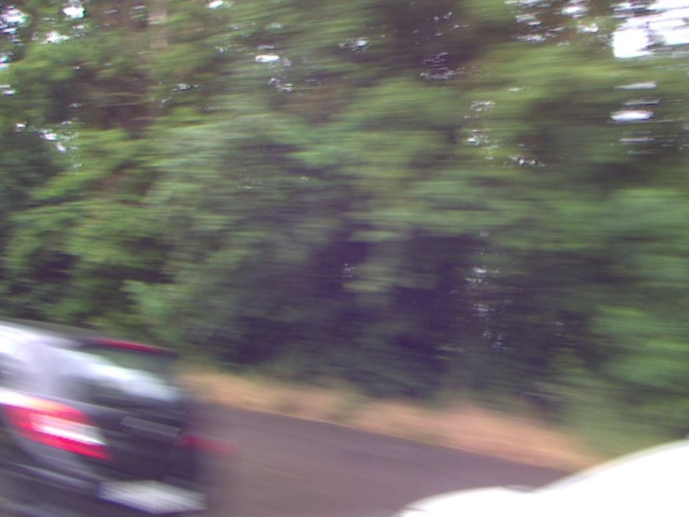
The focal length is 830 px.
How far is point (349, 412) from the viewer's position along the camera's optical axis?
1248 cm

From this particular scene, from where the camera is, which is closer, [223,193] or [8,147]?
[223,193]

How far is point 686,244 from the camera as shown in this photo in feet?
34.6

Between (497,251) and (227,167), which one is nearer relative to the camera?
(497,251)

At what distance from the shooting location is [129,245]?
16546mm

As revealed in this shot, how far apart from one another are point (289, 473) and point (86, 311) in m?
9.83

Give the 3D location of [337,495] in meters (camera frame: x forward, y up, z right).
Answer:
(7.81, -2.20, -0.07)

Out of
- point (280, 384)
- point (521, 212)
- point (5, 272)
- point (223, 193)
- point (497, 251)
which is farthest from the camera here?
point (5, 272)

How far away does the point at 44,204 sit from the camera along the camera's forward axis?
20.1 m

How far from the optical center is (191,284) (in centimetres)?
1445

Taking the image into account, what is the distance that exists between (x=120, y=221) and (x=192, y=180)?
498 centimetres

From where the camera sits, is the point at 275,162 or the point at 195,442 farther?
the point at 275,162

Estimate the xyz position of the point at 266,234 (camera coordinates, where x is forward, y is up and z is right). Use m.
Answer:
(11.86, 0.30, -1.08)

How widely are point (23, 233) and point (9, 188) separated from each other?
1.11 meters

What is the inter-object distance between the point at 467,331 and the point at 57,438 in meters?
7.81

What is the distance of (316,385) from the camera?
44.9 feet

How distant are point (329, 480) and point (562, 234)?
415cm

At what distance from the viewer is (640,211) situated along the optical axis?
9902 mm

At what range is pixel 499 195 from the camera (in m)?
10.7

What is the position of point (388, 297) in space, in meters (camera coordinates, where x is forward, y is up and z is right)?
(12.77, -0.58, 0.70)

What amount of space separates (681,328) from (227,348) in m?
8.47

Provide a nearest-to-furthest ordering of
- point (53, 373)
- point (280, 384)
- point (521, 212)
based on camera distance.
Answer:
point (53, 373), point (521, 212), point (280, 384)

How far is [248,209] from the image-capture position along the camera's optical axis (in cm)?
1211
